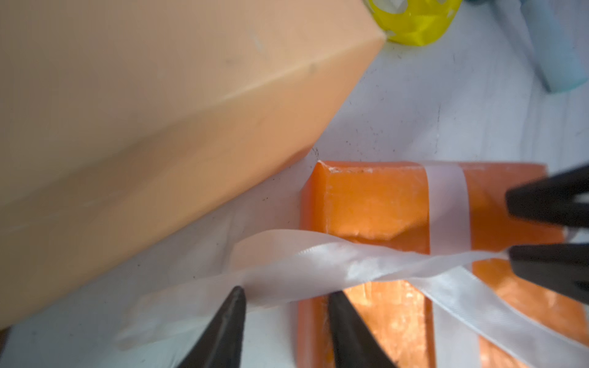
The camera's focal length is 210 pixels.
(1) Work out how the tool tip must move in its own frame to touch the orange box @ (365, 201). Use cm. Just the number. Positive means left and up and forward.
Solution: -3.8, +3.3, +2.6
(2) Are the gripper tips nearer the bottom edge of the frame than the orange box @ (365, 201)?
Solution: yes
